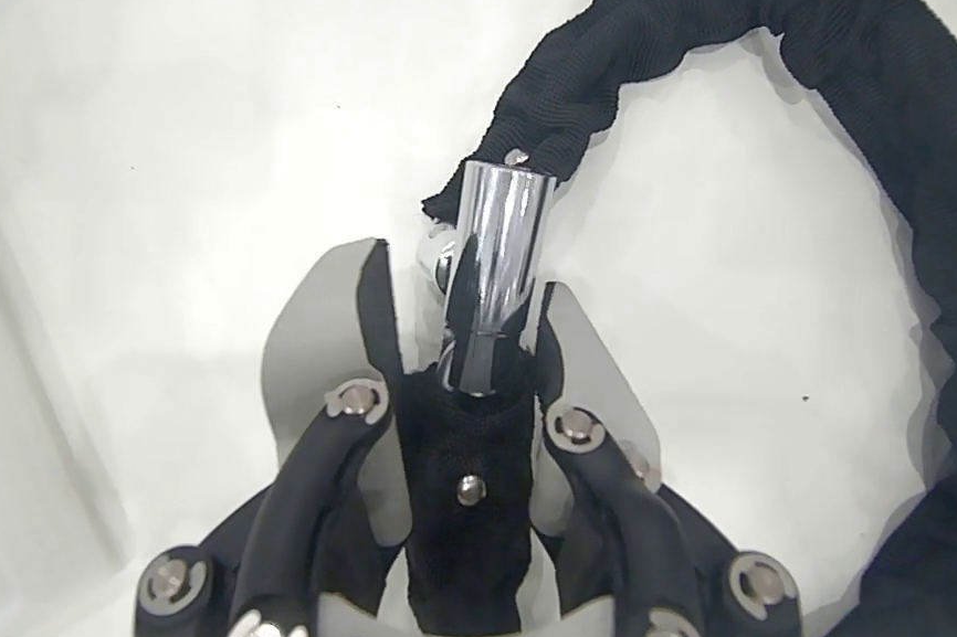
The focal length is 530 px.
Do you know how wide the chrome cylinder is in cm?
1.8
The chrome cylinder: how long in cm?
4.9
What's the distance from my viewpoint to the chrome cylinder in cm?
11.2
